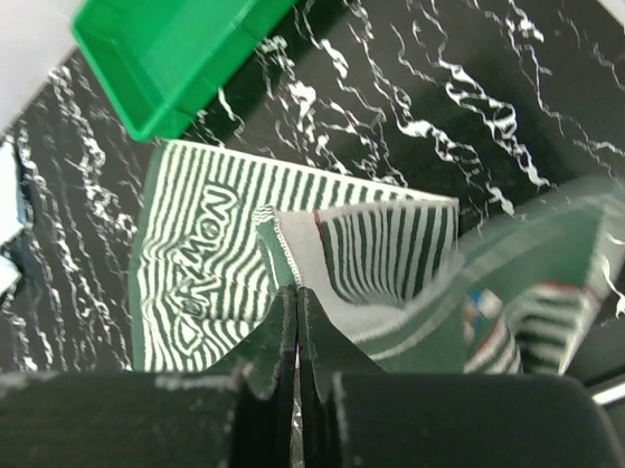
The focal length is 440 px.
- Distance of point (x=173, y=199) from the lens?
- Approximately 57.1 cm.
- How far would I have to move to get from point (x=396, y=449) to point (x=98, y=334) in a straight line?
- Approximately 67.8 cm.
- Depth to point (x=98, y=334), please.
- Approximately 61.7 cm.
- What's the camera's distance to point (x=143, y=120)?
- Approximately 55.7 cm.
- What depth would a depth sensor at the camera report for point (x=585, y=83)?
- Approximately 37.2 cm.
- So how far away from us is point (x=396, y=449) in this picture?
- Approximately 3.0 cm.
- Is point (x=314, y=85) at a shallower depth than point (x=530, y=40)? (Y/N)
- N.
